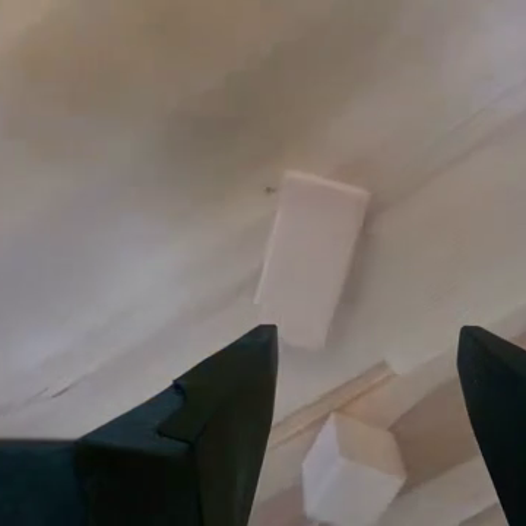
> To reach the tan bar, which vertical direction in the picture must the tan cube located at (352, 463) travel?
up
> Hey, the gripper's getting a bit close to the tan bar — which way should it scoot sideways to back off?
right
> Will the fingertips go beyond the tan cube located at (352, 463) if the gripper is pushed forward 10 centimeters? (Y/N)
Y
